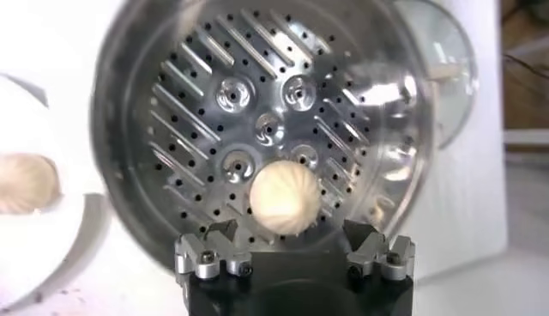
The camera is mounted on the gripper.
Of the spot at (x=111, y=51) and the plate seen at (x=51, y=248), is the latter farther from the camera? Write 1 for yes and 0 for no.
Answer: 1
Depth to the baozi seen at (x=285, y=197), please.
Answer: 269 millimetres
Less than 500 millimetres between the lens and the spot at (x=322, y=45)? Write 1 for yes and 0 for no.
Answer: 1
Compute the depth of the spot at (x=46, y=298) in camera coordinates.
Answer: 378 millimetres
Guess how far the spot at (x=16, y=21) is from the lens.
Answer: 353 millimetres
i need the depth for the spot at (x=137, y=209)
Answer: 226 millimetres
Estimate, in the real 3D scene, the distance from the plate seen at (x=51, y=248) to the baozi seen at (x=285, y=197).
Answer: 320 millimetres
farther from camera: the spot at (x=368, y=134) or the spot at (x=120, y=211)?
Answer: the spot at (x=368, y=134)
